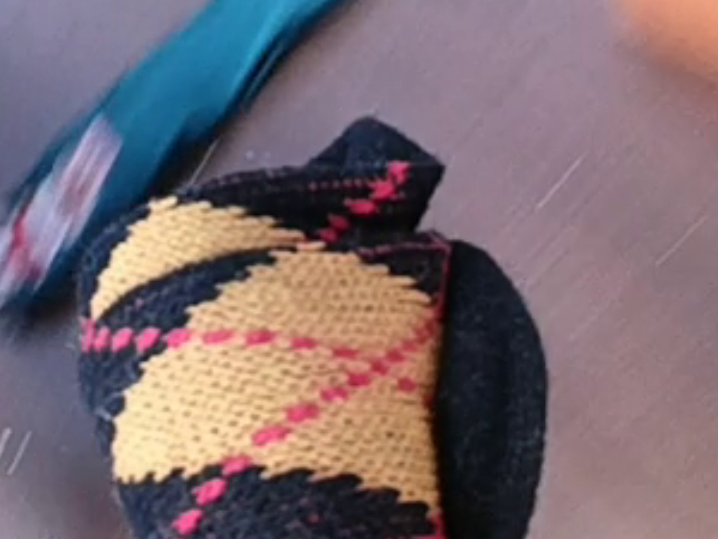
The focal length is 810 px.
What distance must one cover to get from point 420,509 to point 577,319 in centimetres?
20.0

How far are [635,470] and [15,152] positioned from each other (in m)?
0.402

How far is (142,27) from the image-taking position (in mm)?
472

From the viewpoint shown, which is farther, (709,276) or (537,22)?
(537,22)

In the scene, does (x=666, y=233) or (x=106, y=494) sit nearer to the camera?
(x=666, y=233)

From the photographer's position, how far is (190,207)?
8.8cm

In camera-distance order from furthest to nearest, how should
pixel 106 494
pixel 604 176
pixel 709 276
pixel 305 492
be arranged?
pixel 106 494
pixel 604 176
pixel 709 276
pixel 305 492

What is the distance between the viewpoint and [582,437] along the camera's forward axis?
9.68 inches

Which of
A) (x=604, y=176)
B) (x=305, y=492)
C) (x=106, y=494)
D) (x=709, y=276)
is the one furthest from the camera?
(x=106, y=494)

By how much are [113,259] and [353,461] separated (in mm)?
35

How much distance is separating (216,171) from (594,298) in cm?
19.2

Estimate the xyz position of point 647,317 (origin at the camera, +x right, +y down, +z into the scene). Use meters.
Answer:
(0.094, 0.017, 0.254)

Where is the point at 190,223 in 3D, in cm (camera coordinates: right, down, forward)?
(-1.8, -0.5, 8.6)

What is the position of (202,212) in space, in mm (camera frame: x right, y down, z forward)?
(-17, -6, 87)

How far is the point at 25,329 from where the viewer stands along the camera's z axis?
38.6cm

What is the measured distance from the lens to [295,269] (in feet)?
0.271

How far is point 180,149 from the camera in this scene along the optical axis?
1.240 ft

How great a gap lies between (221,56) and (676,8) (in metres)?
0.229

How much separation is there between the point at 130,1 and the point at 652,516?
437 mm

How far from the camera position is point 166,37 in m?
0.454

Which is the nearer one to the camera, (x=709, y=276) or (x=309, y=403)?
(x=309, y=403)

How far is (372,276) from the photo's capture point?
0.084 metres

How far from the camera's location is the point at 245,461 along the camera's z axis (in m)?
0.075
